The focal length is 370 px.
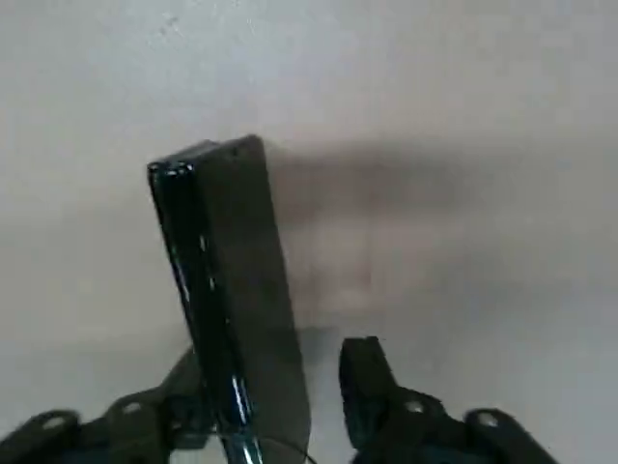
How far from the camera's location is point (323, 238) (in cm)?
16.7

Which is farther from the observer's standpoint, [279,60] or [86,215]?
[86,215]

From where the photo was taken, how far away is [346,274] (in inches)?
6.80

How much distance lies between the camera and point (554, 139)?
150 mm

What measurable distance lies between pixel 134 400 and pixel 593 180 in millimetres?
187

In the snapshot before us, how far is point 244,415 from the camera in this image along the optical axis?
0.359ft

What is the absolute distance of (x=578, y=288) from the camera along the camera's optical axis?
0.172m

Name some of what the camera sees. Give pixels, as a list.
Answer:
- phone (227, 280)

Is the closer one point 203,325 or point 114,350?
point 203,325

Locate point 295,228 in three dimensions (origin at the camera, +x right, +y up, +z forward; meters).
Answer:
(-0.007, 0.003, 0.166)

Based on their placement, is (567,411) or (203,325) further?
(567,411)

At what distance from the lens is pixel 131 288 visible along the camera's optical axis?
0.179 meters

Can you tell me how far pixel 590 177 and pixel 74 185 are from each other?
22.0cm

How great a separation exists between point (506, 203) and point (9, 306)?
24.0cm

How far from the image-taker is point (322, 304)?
17.8 centimetres

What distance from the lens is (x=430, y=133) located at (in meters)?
0.151

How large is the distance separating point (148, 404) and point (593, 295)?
191 mm

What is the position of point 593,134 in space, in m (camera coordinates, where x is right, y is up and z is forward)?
(0.113, 0.041, 0.149)
